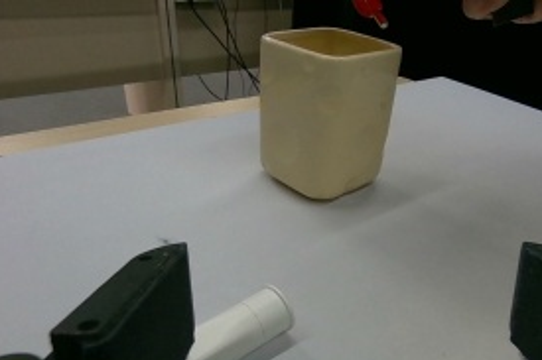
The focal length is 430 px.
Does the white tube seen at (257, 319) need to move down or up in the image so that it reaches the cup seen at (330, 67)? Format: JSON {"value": "up"}
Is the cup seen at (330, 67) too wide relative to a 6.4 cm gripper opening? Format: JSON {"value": true}
